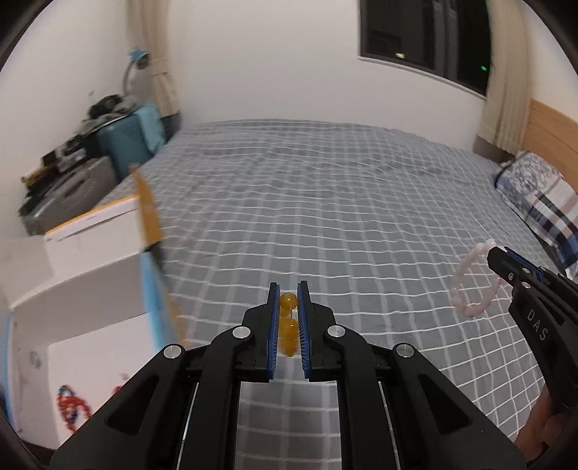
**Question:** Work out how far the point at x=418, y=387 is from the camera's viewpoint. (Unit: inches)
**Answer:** Roughly 1.7 inches.

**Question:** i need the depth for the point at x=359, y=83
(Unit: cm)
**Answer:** Roughly 83.9 centimetres.

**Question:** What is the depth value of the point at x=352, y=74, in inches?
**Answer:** Roughly 32.0 inches.

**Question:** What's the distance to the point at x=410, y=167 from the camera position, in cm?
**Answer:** Roughly 76.1 centimetres.

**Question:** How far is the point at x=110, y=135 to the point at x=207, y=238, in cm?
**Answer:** Roughly 73.6 centimetres.

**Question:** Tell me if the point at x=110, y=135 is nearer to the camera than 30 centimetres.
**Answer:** No.

